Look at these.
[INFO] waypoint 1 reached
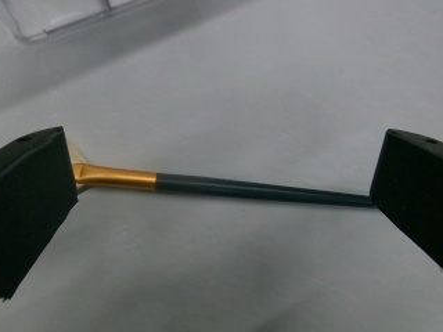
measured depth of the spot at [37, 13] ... 13.4 cm
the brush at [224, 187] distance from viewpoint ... 13.1 cm
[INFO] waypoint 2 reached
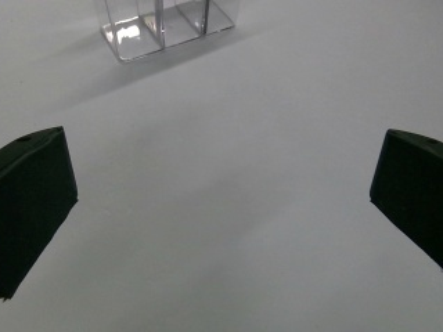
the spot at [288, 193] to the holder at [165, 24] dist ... 17.7 cm
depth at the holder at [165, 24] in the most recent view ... 25.9 cm
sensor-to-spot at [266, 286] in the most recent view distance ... 18.5 cm
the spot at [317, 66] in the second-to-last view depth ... 14.9 cm
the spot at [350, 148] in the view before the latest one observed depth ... 14.5 cm
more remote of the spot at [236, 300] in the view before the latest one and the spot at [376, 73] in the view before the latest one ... the spot at [376, 73] in the view before the latest one
